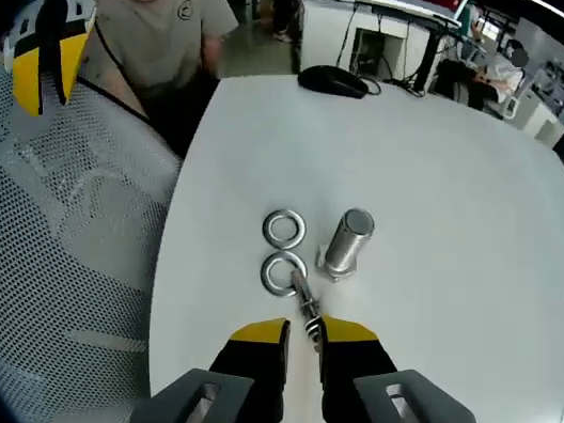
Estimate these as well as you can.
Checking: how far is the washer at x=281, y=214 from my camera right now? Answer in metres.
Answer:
0.197 m
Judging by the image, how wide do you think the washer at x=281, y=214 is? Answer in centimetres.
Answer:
3.5 cm
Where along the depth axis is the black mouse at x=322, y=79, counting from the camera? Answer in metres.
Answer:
0.298 m
